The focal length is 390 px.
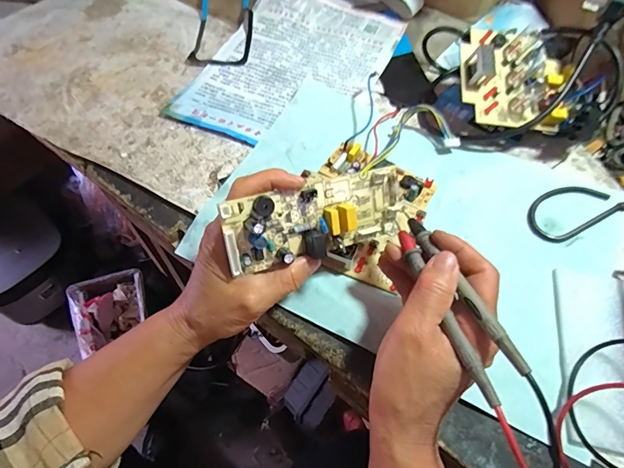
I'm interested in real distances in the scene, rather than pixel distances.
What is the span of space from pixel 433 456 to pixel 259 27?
1.744 ft

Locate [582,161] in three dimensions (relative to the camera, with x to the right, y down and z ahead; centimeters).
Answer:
(27.9, -7.5, 40.2)

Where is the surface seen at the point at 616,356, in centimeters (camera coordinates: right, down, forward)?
(22.8, 9.1, 29.1)

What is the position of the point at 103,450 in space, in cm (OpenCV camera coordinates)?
(-15.8, 16.4, 29.5)

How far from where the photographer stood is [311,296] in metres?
0.33

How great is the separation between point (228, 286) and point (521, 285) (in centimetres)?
24.2

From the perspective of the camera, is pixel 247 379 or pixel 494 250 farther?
pixel 247 379

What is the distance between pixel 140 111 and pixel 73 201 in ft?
2.88

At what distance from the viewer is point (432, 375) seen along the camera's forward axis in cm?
22.6

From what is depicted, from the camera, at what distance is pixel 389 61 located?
49.8 centimetres

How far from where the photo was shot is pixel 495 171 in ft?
1.32

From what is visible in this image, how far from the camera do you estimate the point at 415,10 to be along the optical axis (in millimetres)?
526

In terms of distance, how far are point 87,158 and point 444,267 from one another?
386mm

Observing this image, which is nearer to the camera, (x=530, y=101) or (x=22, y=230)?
(x=530, y=101)

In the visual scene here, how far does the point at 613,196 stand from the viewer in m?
0.38

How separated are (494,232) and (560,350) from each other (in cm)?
11.2

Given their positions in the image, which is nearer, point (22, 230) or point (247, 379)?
point (247, 379)

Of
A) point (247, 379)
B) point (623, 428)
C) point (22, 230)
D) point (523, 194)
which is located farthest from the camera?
point (22, 230)

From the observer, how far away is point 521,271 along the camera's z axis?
0.34 m

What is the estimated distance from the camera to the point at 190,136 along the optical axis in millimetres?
437

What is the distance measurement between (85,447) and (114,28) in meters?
0.54

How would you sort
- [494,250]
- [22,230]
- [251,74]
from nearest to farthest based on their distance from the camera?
[494,250] → [251,74] → [22,230]

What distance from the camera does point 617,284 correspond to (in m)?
0.33
